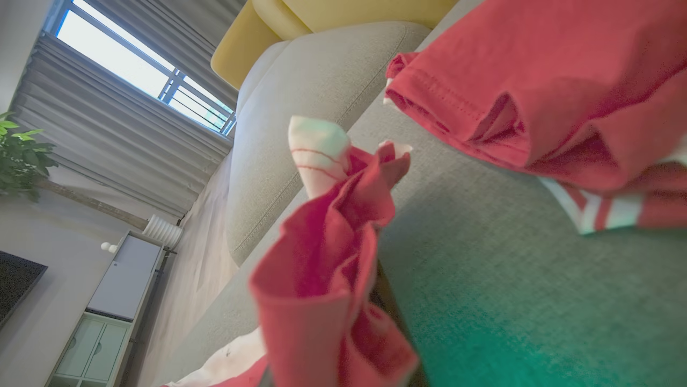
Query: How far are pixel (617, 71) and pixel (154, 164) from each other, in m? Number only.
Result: 4.01
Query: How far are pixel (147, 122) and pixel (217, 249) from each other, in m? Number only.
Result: 2.27
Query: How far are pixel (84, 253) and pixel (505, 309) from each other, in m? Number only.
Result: 3.38
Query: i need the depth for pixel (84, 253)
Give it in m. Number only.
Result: 2.37
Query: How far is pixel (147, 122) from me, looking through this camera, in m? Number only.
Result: 2.99
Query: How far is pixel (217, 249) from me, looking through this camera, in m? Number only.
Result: 1.77
